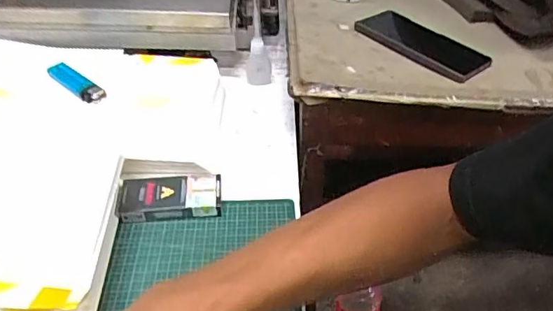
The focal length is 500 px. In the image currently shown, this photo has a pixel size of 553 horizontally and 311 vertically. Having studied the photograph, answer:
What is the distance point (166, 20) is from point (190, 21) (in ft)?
0.101

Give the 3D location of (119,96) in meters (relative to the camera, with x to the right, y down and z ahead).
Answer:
(-0.184, -0.070, 0.637)

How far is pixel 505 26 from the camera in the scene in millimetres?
628

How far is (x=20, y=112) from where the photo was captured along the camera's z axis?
2.068 feet

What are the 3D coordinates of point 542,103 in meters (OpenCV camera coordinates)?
(0.306, -0.061, 0.545)

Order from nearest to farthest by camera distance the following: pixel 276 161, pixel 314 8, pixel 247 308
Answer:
pixel 247 308, pixel 276 161, pixel 314 8

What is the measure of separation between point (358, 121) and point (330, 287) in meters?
0.257

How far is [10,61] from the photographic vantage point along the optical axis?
2.304 ft

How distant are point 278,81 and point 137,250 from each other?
34.2 cm

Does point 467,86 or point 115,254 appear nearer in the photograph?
point 115,254

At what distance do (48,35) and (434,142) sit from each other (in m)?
0.539

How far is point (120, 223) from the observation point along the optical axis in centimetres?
51.5

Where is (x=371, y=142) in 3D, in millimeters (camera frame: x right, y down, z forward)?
(115, -16, 592)

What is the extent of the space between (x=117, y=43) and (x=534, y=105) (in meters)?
0.553

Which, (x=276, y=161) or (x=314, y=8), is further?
(x=314, y=8)

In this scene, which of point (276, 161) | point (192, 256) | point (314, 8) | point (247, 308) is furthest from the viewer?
point (314, 8)

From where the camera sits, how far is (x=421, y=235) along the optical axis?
1.238ft

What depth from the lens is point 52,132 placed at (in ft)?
2.053

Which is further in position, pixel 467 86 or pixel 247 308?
pixel 467 86

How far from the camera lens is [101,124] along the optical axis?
63.1cm

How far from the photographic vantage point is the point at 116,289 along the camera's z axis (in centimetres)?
46.4

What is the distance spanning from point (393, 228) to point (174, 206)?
0.245 meters

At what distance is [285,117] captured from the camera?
0.664m
